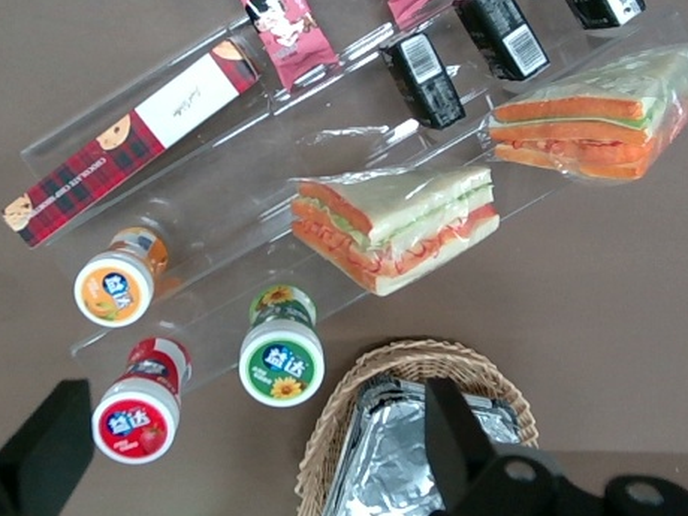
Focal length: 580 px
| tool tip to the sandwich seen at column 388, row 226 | 18.3cm |
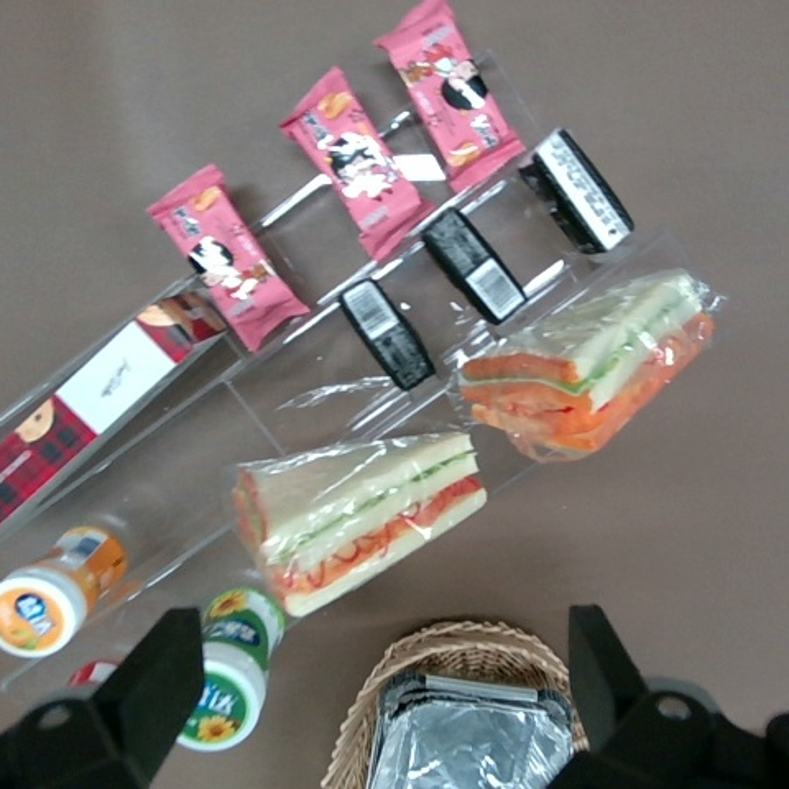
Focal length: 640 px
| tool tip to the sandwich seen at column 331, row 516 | 15.6cm |
